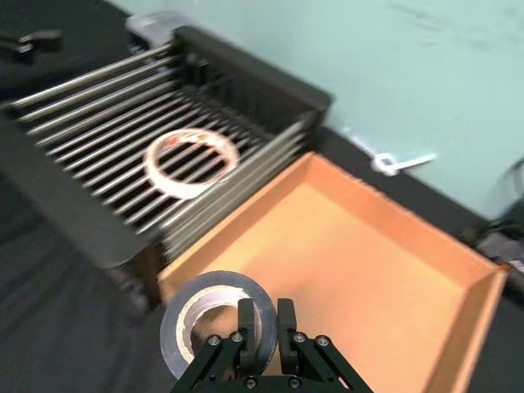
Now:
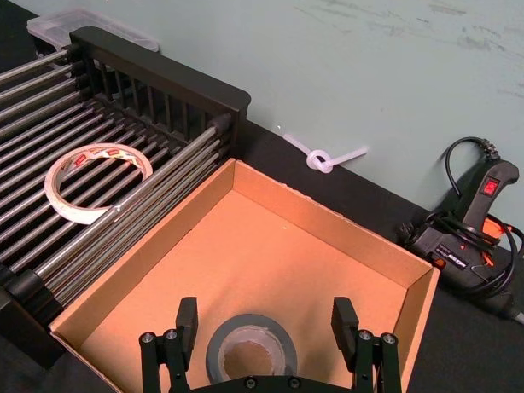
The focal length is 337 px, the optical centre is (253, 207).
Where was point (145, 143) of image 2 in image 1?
[226, 133]
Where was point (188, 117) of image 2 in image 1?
[271, 112]
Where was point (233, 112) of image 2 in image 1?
[316, 110]
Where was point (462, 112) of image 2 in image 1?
out of view
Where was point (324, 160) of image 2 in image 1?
[390, 163]
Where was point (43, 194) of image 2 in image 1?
[143, 167]
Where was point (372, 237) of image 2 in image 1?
[437, 236]
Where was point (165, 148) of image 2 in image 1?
[246, 138]
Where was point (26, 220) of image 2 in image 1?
[129, 188]
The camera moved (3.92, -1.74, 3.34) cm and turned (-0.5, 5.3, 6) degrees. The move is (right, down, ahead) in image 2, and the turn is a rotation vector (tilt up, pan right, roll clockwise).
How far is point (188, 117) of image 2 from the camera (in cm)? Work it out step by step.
Match in image 1: (271, 112)
Lens distortion: small
Corrected for the turn = (271, 112) rotated by (0.5, -5.3, -6) degrees = (230, 109)
Shift in x = 230 - 188 = 42 px
Pixels from centre = 230 - 253 = -23 px
Depth = (focal length * move right - pixels from centre * move ahead) / shift = (337 * 3.92 - (-23) * 3.34) / 42 = (1321.04 - (-76.82)) / 42 = 1397.86 / 42 = 33.3 cm
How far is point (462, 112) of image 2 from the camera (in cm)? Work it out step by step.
Match in image 1: out of view, so can't triangulate
Depth by eye ~ 27.3 cm
